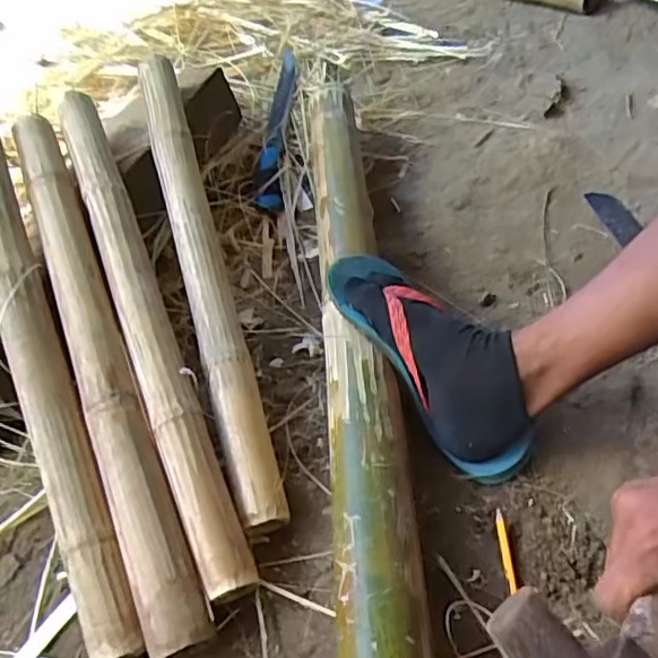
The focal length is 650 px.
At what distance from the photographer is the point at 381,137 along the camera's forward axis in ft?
3.503

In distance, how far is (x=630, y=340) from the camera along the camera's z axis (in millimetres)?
536

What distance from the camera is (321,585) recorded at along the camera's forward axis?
0.569 m

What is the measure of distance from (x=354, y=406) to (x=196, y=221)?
312mm

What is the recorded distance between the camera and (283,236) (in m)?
0.932

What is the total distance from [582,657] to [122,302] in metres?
0.556

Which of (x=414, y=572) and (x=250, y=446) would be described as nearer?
(x=414, y=572)

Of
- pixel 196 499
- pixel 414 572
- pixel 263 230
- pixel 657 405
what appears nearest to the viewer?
pixel 414 572

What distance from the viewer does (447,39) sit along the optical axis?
1323 mm

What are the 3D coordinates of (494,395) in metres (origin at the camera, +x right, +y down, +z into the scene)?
(0.145, 0.058, 0.572)

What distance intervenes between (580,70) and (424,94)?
29.4cm

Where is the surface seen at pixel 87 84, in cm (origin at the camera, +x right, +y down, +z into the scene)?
(-41.0, -41.6, 111.0)

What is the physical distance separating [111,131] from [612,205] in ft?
2.314

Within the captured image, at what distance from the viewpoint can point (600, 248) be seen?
85.7 cm

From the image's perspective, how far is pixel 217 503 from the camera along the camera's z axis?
1.881ft

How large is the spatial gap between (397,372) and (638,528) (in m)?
0.327

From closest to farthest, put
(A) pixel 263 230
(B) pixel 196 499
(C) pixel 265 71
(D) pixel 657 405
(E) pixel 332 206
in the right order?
1. (B) pixel 196 499
2. (D) pixel 657 405
3. (E) pixel 332 206
4. (A) pixel 263 230
5. (C) pixel 265 71

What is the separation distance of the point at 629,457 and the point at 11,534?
2.065 ft

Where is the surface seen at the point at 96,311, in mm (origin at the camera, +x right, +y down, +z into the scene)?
(-240, -18, 674)

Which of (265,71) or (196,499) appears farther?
(265,71)

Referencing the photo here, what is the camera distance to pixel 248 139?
1057 millimetres

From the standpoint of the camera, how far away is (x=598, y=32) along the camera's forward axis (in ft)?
4.241

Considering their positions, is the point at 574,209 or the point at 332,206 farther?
the point at 574,209
